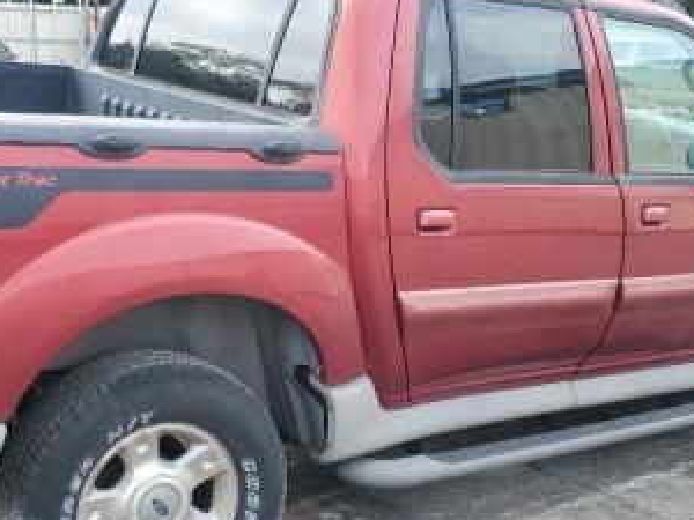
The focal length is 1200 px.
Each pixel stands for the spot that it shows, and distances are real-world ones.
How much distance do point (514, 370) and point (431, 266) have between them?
0.66 meters

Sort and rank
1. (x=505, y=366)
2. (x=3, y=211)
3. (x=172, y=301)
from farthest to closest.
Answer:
1. (x=505, y=366)
2. (x=172, y=301)
3. (x=3, y=211)

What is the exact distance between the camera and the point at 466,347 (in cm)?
387

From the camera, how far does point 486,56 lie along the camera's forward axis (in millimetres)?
3894

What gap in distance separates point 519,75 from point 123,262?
1.63m

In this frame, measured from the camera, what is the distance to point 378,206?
351 cm

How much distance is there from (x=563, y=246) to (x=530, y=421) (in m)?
1.33

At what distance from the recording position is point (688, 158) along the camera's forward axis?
4.55m

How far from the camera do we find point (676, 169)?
14.8 ft

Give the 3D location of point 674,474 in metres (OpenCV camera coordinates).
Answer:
(1.30, 0.86, 4.82)

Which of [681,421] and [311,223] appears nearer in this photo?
[311,223]

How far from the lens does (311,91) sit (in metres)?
3.62

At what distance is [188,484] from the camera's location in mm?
3207

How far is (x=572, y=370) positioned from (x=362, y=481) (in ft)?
3.48

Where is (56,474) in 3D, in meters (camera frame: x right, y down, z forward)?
(-0.73, 0.54, 2.96)

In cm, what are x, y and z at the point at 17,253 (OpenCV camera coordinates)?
(-79, -2, 283)

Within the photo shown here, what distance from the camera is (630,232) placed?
426 centimetres

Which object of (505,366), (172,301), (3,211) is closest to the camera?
(3,211)

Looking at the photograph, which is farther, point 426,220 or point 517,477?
point 517,477

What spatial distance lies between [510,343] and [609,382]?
2.15 ft

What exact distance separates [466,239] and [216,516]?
116cm

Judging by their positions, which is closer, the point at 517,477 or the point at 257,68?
the point at 257,68

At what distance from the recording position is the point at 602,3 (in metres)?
4.28
